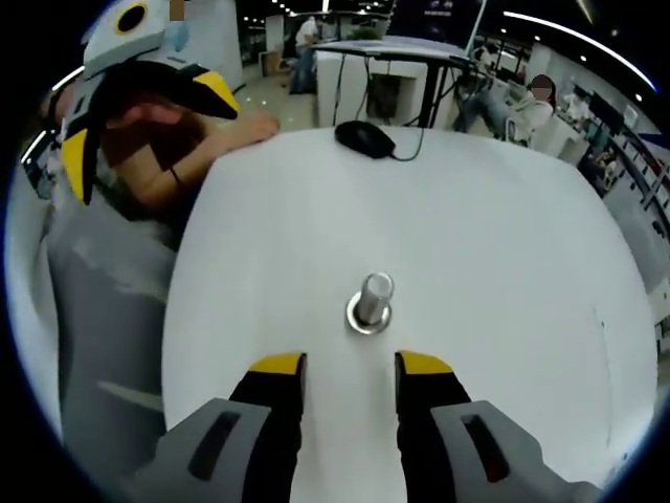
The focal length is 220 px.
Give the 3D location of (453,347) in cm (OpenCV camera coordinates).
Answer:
(9.7, 8.1, 16.7)

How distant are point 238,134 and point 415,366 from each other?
440 millimetres

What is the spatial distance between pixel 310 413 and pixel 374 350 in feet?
0.244

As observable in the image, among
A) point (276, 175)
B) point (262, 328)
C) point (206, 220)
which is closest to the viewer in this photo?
point (262, 328)

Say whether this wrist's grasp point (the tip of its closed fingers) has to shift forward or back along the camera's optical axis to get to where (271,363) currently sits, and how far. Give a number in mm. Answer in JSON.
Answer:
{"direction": "back", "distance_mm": 35}

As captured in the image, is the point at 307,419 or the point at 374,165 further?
the point at 374,165

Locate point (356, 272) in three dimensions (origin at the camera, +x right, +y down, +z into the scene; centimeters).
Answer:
(1.2, 1.6, 21.0)

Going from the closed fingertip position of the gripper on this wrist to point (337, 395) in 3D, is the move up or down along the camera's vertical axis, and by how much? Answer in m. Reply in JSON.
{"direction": "down", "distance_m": 0.048}

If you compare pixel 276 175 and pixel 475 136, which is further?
pixel 475 136

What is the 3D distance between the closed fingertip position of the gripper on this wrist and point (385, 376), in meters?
0.056

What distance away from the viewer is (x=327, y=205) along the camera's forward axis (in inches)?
10.20

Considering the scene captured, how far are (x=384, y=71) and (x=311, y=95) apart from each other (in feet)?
6.528

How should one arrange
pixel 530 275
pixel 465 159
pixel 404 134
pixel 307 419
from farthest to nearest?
pixel 404 134, pixel 465 159, pixel 530 275, pixel 307 419

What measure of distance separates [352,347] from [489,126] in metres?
2.230

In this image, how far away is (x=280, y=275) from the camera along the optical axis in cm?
20.8

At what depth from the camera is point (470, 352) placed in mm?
163

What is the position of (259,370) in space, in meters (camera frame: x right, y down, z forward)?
(-0.037, 0.051, 0.083)

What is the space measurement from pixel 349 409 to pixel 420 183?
0.281 m

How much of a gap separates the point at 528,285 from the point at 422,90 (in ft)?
6.453

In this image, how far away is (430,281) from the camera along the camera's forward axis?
8.03 inches

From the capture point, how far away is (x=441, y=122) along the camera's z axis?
1.653m

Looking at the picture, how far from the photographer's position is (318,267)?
0.700 feet

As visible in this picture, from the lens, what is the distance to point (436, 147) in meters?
0.352

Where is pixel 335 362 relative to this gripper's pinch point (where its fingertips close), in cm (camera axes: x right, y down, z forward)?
(-1.1, 2.4, 3.9)

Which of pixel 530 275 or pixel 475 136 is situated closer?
pixel 530 275

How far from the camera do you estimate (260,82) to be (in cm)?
381.9

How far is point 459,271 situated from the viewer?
0.209 meters
